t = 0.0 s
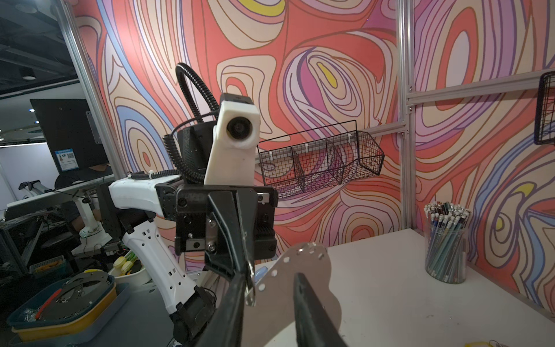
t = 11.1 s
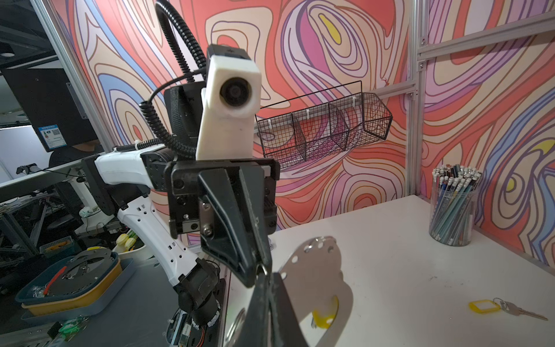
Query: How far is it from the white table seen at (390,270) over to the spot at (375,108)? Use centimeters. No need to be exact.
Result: 46
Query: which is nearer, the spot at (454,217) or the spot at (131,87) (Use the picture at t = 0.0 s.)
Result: spot at (454,217)
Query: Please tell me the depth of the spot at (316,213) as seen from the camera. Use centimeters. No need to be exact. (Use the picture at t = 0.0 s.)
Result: 77
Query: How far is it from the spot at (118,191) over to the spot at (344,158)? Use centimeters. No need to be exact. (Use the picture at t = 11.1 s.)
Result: 69
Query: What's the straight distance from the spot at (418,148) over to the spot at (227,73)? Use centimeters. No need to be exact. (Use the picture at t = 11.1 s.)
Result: 83
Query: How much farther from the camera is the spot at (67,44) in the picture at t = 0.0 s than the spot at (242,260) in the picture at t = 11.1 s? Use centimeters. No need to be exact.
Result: 48
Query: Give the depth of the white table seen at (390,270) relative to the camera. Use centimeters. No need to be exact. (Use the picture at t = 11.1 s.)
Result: 49
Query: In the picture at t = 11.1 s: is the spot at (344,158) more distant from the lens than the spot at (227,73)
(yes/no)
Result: Yes.
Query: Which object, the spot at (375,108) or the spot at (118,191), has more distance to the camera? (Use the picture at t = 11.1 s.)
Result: spot at (375,108)
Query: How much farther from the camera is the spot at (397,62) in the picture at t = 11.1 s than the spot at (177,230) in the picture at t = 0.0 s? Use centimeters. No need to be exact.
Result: 45
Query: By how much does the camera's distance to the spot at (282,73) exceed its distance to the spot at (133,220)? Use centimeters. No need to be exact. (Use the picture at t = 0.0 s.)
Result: 23
